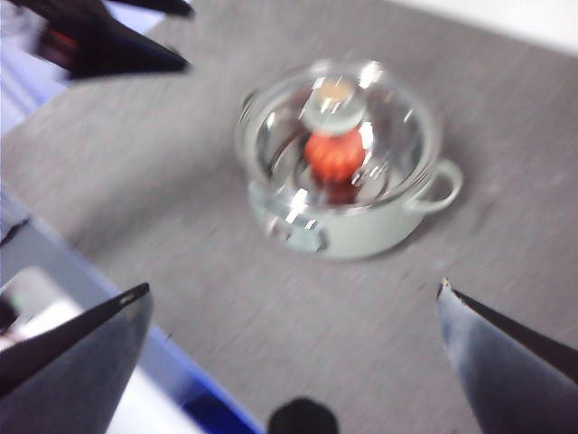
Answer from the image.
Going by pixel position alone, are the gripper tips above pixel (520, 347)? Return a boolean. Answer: true
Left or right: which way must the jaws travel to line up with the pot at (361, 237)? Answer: right
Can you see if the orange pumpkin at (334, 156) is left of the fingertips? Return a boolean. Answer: false
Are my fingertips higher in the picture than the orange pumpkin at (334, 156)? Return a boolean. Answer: false
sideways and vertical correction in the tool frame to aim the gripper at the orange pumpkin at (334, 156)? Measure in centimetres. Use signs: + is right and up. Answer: (4.9, -4.3)
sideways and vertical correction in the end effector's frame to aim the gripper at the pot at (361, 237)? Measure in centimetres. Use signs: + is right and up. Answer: (7.7, -12.2)
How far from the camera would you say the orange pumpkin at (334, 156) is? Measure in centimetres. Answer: 51.0
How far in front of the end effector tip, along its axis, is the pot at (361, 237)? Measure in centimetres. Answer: 31.5
